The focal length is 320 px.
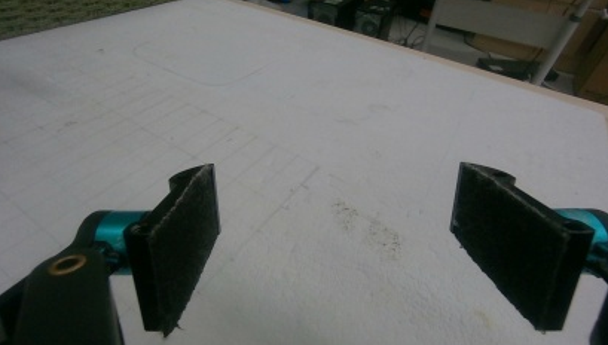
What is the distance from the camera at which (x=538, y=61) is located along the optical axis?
188.1 cm

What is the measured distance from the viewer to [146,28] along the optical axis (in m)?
0.410

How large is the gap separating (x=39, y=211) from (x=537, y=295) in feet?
0.787

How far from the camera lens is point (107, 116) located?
0.263 m

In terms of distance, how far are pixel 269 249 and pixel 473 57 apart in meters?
2.457

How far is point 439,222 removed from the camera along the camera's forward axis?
0.685ft

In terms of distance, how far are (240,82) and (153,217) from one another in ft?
0.907

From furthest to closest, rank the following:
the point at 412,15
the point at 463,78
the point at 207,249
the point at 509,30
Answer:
the point at 412,15, the point at 509,30, the point at 463,78, the point at 207,249

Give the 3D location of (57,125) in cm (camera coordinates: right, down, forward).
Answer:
(-19.4, -3.7, 24.9)

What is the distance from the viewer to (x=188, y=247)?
79 mm

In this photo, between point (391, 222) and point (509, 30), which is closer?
point (391, 222)

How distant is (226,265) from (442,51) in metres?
2.439

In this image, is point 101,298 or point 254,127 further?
point 254,127

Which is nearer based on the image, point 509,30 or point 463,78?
point 463,78

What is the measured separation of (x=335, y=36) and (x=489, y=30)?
5.210ft

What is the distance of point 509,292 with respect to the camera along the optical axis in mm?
78

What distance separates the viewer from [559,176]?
0.254 meters

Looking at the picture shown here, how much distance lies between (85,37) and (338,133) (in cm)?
32.9

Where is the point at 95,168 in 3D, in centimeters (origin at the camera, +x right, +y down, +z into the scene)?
(-14.3, -0.3, 21.9)

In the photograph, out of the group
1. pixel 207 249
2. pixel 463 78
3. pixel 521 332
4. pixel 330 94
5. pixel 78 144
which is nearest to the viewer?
pixel 207 249

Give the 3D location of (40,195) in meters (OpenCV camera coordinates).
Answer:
(-0.164, 0.014, 0.198)

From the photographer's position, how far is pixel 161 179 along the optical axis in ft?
0.711

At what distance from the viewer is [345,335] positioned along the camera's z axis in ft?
0.500
